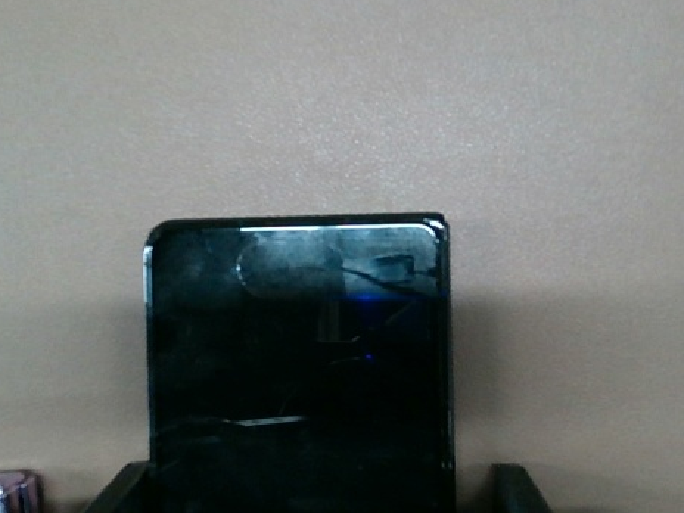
Would you say the small black phone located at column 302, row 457 is less than 1.3 inches from the gripper's fingertips?
Answer: no
